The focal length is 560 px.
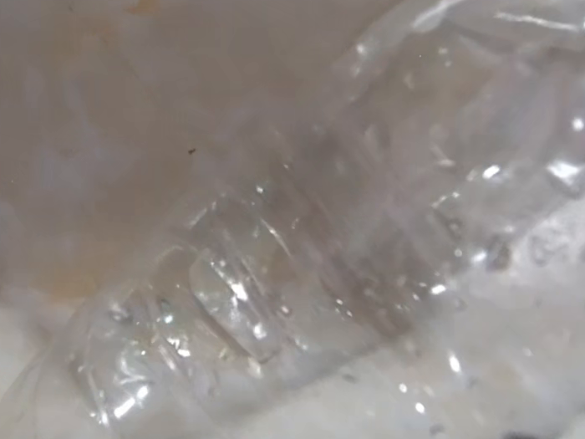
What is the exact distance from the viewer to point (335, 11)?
9.8 cm

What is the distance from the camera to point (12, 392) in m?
0.127

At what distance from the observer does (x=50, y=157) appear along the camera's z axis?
106 mm

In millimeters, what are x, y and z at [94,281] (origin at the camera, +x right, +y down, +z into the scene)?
(-43, 12, 117)

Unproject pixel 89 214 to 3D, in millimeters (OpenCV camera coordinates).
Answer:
(-42, -1, 111)

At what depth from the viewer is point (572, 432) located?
13.3 cm

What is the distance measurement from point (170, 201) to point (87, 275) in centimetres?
2.5

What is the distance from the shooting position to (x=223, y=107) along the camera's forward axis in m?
0.104

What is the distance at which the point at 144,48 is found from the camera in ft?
0.324

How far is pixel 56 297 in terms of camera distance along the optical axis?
118mm

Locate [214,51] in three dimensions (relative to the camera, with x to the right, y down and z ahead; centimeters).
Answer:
(-1.5, -2.9, 10.0)

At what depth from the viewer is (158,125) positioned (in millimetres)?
104

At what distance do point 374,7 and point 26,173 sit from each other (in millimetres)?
74

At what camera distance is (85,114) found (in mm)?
103

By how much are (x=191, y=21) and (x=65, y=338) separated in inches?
2.77
